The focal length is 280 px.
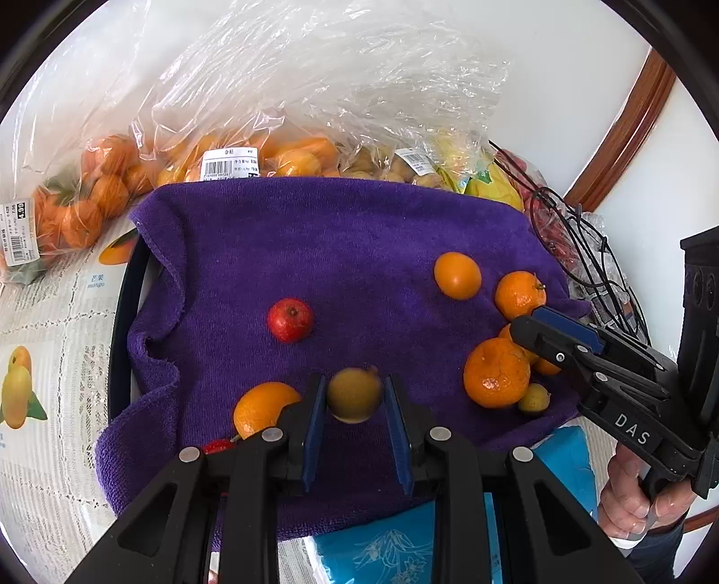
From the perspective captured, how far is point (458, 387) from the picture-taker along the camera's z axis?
0.159 meters

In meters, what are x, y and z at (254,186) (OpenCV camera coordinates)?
(-0.069, -0.086, 0.167)

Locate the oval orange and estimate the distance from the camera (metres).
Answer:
(457, 275), 0.180 metres

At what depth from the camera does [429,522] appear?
7.4 centimetres

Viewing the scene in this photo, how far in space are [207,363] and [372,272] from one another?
120 millimetres

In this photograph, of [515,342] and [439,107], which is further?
[439,107]

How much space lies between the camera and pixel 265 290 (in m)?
0.162

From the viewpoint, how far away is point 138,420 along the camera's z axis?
86 mm

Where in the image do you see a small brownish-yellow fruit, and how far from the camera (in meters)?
[354,394], 0.104 meters

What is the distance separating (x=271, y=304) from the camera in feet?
0.519

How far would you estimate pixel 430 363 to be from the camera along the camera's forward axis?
6.43 inches

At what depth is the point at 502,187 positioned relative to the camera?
0.831 feet

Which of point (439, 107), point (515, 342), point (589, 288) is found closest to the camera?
point (515, 342)

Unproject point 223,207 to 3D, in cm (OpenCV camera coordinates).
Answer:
(-9.1, -7.1, 16.5)

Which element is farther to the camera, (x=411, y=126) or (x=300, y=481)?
(x=411, y=126)

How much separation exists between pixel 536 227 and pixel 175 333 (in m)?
0.343

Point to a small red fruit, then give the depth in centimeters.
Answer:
(290, 320), 13.7 centimeters

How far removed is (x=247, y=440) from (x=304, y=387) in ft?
0.222

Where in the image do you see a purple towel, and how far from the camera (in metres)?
[342, 252], 0.192 metres

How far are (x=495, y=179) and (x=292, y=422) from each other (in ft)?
0.993

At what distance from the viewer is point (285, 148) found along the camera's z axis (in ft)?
0.564
